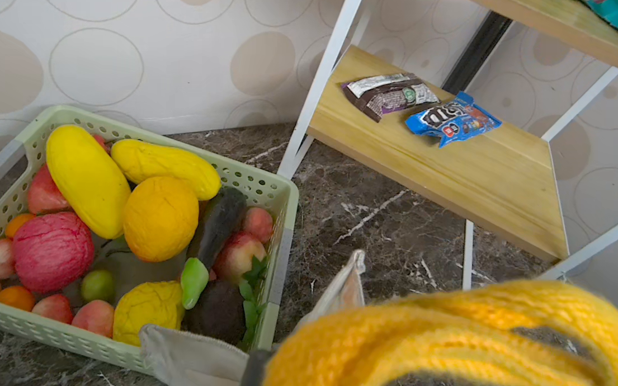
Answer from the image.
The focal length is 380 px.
- Of the spot at pixel (345, 227) and the spot at pixel (115, 325), which lies nearer to the camera? Answer in JSON.
- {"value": "spot at pixel (115, 325)"}
- What's the straight distance from the spot at pixel (345, 227) over to the spot at pixel (564, 28)? Answer in m. Answer in JSON.
- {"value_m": 0.34}
- For my depth test, please say which of the spot at pixel (0, 335) and the spot at pixel (564, 28) is the farther object. Answer in JSON.
- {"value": "spot at pixel (0, 335)"}
- What depth does the camera see the spot at pixel (15, 55) at? Answer in m. Answer in JSON.
- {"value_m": 0.38}
- what depth is the spot at pixel (140, 381) at
Answer in m. Answer in JSON.
- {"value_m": 0.35}
- Checking: how far is the spot at pixel (0, 335) from the spot at pixel (140, 381)? Answer in m. Answer in JSON.
- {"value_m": 0.13}
